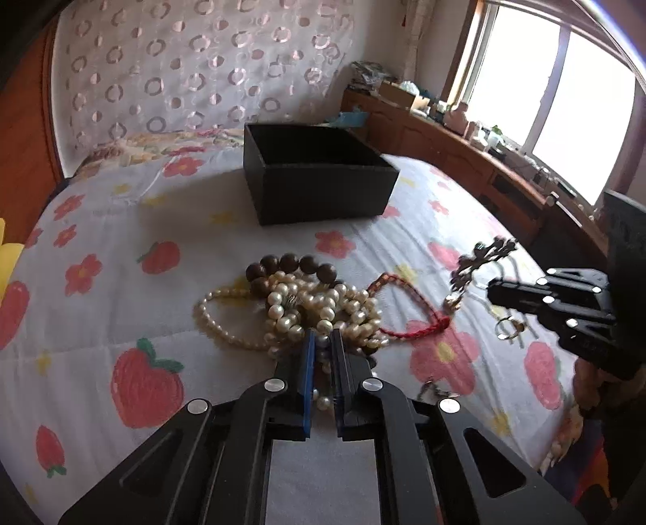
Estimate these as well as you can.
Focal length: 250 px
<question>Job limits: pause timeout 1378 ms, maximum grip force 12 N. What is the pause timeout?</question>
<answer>The pause timeout is 1378 ms.</answer>
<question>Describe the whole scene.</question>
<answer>A black gripper reaches toward a pile of beaded jewelry on a sheet printed with strawberries and flowers. An open black box sits behind the pile, and a second gripper comes in from the right holding a dark chain. A bright window and a cluttered wooden ledge are in the background.</answer>
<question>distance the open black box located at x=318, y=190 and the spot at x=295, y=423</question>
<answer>Around 176 mm</answer>
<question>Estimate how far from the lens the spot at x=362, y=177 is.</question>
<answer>Around 203 mm</answer>
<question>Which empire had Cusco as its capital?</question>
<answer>The Inca Empire</answer>
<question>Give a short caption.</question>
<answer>Robot gripper reaching toward tangled jewelry</answer>
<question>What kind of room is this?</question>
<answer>A bedroom</answer>
